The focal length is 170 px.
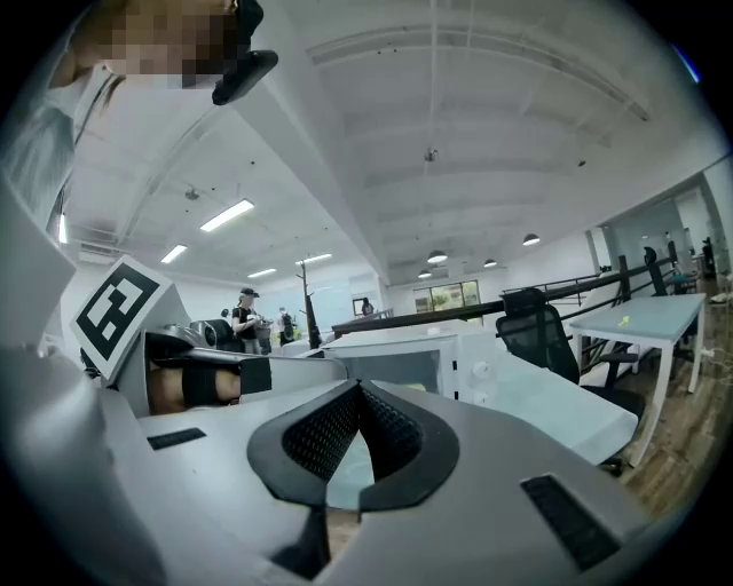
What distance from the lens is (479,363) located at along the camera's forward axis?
1.018 ft

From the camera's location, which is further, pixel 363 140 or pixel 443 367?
pixel 363 140

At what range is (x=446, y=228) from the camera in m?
4.601

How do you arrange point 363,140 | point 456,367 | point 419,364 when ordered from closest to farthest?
1. point 456,367
2. point 419,364
3. point 363,140

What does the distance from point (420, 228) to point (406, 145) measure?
263.2cm

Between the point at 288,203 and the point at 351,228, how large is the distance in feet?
6.301

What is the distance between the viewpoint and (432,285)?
19.059 feet

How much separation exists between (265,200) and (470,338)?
12.519 ft

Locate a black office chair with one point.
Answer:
(538, 332)

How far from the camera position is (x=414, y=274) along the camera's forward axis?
587.1 cm

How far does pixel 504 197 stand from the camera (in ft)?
10.698

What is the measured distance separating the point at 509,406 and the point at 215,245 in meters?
5.607

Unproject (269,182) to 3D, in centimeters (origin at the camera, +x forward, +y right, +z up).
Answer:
(247.0, -163.7, 194.0)

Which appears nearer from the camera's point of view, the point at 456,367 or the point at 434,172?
the point at 456,367

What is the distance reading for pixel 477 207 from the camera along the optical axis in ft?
12.112

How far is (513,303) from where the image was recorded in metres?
0.838

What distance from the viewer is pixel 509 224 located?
4.235 meters

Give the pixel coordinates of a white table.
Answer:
(641,315)

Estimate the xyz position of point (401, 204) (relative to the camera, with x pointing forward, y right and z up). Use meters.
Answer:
(3.601, 0.841, 2.037)

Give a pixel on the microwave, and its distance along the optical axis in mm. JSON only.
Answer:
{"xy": [401, 366], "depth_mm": 634}
